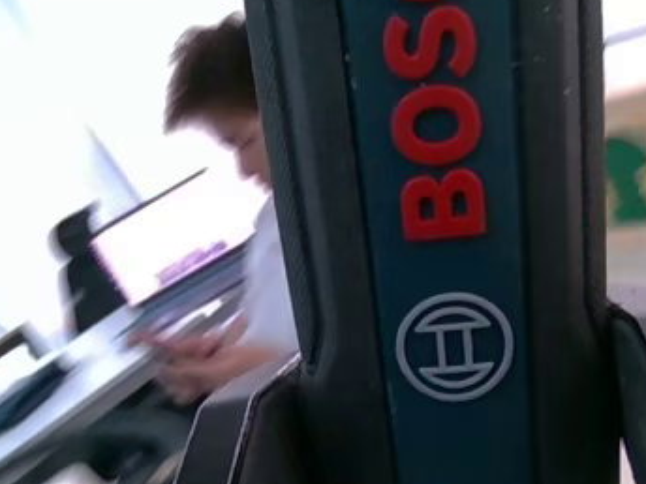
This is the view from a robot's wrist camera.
Input: Give the 3D distance separating the surface at (320, 398) and the surface at (615, 460).
Output: ~34 millimetres.
Input: What depth does the camera see the surface at (301, 40) at?
Output: ~67 millimetres.
Input: Tell me how far into the scene the surface at (363, 212) sits, measured from the camera.
Output: ~69 millimetres.
